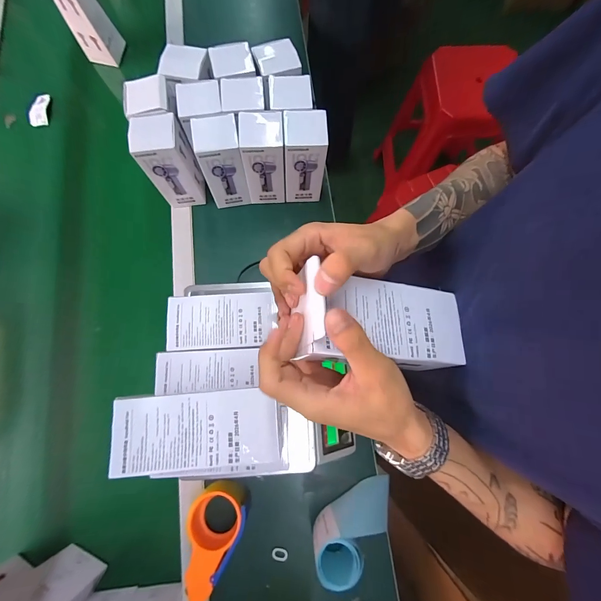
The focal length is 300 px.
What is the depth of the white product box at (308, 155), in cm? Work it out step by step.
Edges: (305, 110), (308, 202)
True size ≈ 17.3 cm
Size in pixels = √((308 − 305)² + (202 − 110)²) = 92 px
Distance from the camera = focal length × true size / size in pixels = 300 × 17.3 / 92 = 56.4 cm
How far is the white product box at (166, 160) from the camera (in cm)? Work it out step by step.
Edges: (144, 116), (187, 206)
True size ≈ 18.4 cm
Size in pixels = √((187 − 144)² + (206 − 116)²) = 100 px
Distance from the camera = focal length × true size / size in pixels = 300 × 18.4 / 100 = 55.2 cm
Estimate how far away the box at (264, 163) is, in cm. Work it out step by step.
Edges: (260, 111), (263, 203)
True size ≈ 17.3 cm
Size in pixels = √((263 − 260)² + (203 − 111)²) = 92 px
Distance from the camera = focal length × true size / size in pixels = 300 × 17.3 / 92 = 56.4 cm
